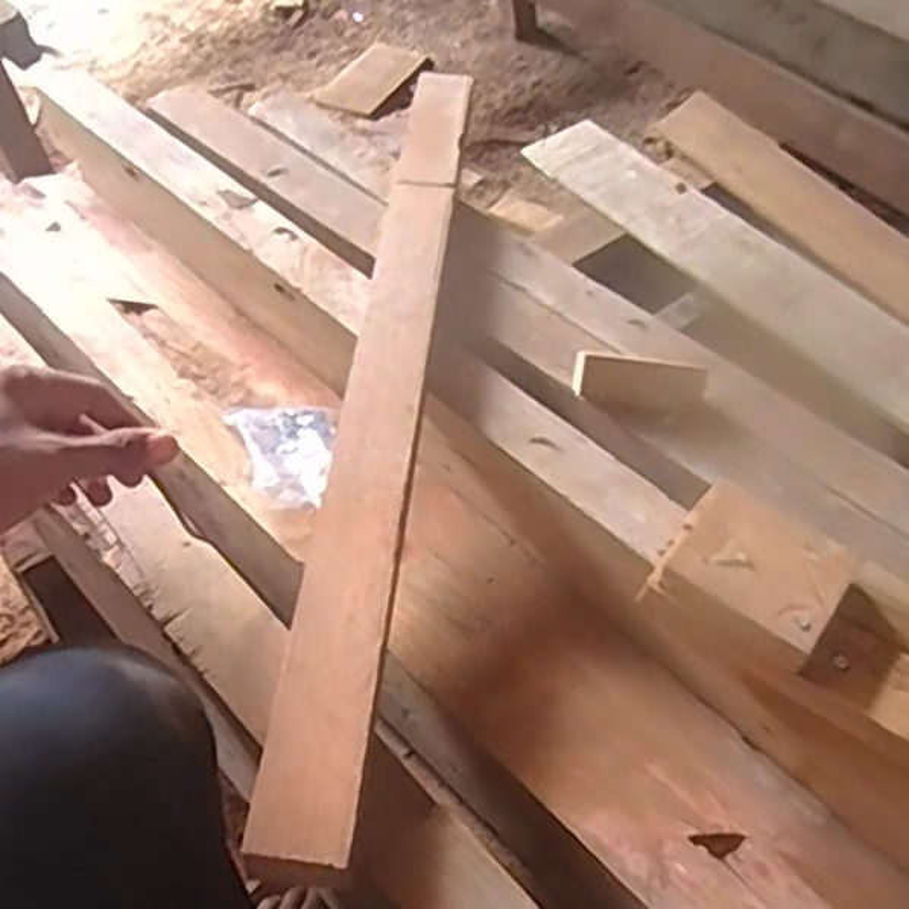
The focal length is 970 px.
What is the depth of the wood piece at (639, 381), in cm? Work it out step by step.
Opposite edges: (572, 373), (705, 392)
Physical size ~ 8.8 cm
Apparent size = sqrt((705 - 572)**2 + (392 - 373)**2) = 134 px
Distance from the camera = focal length * physical size / apparent size = 970 * 8.8 / 134 = 63.7 cm
